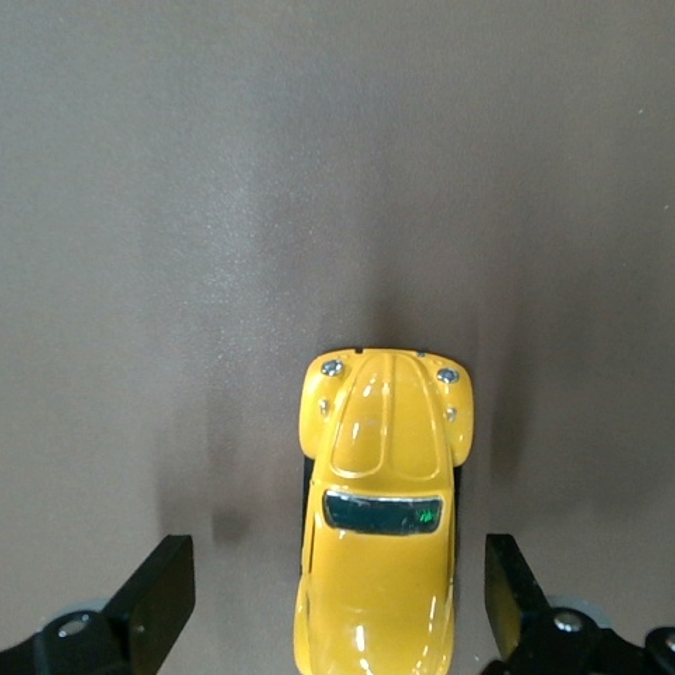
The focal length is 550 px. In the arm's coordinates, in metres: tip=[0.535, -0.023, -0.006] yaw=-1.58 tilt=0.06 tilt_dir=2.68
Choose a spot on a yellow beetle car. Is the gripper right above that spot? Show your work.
Yellow beetle car: at (377, 522)
Where the gripper would land: (339, 549)
Offset right in the picture ~ 0.012 m
Offset up in the picture ~ 0.025 m
Picture right, in the arm's axes = (cos(yaw), sin(yaw)) = (cos(-1.58), sin(-1.58)) = (-0.009, -1.000)
Picture up, in the arm's axes = (-sin(yaw), cos(yaw)) = (1.000, -0.009)
Move = offset right * picture right + offset up * picture up = 0.012 * (-0.009, -1.000) + 0.025 * (1.000, -0.009) = (0.025, -0.012) m
Goal = tip + move = (0.535, -0.023) + (0.025, -0.012) = (0.560, -0.035) m
Distance to move = sqrt(0.025**2 + (-0.012)**2) = 0.028 m
Lined up (within 0.02 m)? 0.028 >= 0.02, so no
